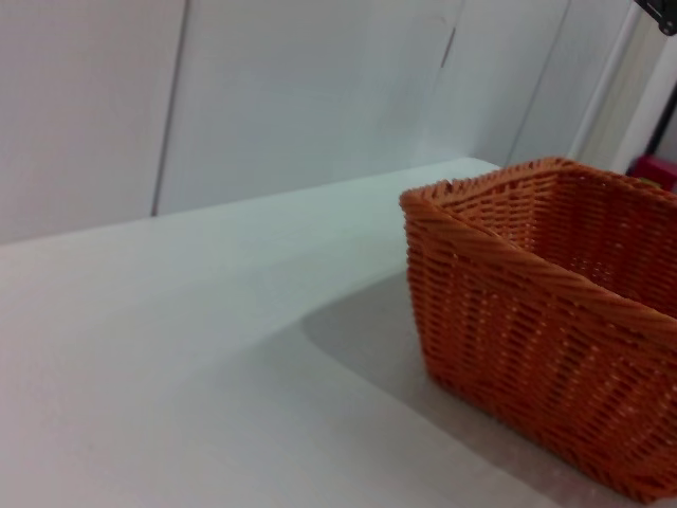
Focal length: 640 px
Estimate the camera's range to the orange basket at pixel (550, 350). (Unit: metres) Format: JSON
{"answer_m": 0.384}

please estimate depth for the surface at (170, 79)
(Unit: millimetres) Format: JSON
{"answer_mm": 524}

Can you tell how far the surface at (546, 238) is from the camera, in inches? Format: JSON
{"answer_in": 24.2}

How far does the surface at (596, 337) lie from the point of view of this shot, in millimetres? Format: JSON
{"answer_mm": 356}

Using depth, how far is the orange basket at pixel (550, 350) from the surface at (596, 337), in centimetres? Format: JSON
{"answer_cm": 3.4}

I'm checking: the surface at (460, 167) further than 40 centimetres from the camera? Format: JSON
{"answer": true}

